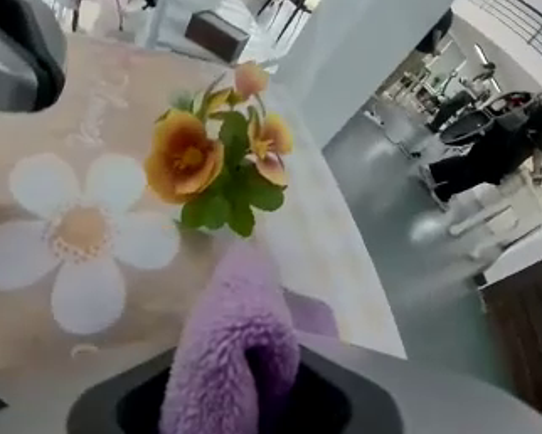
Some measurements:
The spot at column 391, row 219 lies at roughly 1.60 meters from the camera.
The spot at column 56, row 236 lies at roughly 0.17 meters from the camera.
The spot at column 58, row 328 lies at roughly 0.14 meters from the camera.
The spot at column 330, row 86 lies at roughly 0.73 meters from the camera.
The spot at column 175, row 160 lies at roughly 0.14 meters from the camera.
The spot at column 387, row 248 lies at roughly 1.42 meters from the camera.
